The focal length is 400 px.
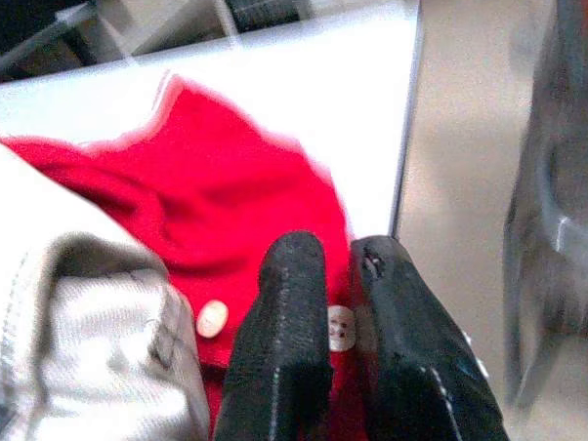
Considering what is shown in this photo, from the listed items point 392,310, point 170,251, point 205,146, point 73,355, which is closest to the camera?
point 392,310

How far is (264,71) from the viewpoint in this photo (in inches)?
14.46

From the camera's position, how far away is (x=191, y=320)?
0.375 feet

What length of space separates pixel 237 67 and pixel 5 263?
342 millimetres

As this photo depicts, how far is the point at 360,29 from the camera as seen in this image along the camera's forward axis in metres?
0.37

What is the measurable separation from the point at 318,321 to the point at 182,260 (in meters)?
0.11

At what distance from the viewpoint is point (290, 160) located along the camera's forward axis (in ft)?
0.66

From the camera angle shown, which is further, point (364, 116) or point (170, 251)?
point (364, 116)

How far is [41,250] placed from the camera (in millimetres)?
90

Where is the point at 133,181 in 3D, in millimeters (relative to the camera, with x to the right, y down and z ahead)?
(-78, -19, 192)

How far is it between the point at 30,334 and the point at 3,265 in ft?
0.07

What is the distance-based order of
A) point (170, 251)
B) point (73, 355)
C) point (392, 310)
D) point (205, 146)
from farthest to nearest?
point (205, 146)
point (170, 251)
point (73, 355)
point (392, 310)

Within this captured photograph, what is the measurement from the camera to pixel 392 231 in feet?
0.64

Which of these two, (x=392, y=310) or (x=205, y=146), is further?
(x=205, y=146)

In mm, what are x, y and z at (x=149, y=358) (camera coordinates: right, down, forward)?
(-33, 32, 90)

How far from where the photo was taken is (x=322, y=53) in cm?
35.8

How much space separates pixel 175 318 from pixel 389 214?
5.02 inches

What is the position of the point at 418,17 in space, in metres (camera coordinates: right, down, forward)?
(0.112, -0.184, 0.352)

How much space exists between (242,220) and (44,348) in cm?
11.0

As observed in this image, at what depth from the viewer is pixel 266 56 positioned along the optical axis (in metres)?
0.39

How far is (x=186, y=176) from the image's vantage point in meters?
0.20

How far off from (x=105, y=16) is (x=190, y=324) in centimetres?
105.0

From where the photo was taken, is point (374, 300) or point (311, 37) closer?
point (374, 300)
